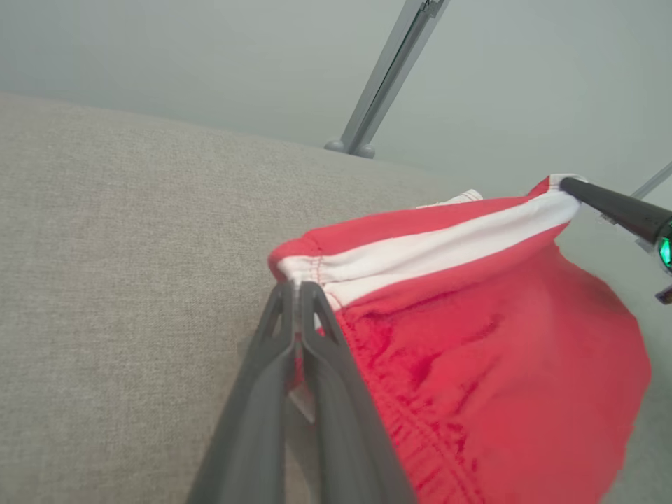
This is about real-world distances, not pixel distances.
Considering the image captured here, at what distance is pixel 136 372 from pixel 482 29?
0.70m

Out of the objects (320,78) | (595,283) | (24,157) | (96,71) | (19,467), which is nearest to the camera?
(19,467)

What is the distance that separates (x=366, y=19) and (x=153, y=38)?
0.30 meters

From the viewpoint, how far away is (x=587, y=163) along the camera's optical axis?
937mm

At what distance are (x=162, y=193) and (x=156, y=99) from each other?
38.3cm

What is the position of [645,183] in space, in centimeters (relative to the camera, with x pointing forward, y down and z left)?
(107.5, -20.3, -91.4)

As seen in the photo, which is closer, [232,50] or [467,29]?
[232,50]

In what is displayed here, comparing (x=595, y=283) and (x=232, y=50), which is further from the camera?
(x=232, y=50)

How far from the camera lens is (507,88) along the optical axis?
0.70 meters

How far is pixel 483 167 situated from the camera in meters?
0.85

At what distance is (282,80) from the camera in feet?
1.77

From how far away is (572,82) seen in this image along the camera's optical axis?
73.0cm

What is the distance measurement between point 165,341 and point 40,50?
491 mm

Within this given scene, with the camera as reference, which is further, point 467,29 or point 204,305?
point 467,29

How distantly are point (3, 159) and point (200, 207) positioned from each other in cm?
11.0

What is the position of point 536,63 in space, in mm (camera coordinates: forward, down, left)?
(673, -349, -370)

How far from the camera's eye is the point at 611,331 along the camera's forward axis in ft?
0.96

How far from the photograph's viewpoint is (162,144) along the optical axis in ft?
0.79

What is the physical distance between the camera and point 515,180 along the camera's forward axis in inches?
35.93

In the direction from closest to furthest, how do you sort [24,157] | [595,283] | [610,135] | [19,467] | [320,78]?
[19,467] < [24,157] < [595,283] < [320,78] < [610,135]

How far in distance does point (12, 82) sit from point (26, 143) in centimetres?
35.9

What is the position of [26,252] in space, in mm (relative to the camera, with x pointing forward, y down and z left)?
(138, 0, 137)

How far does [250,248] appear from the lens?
0.19 metres
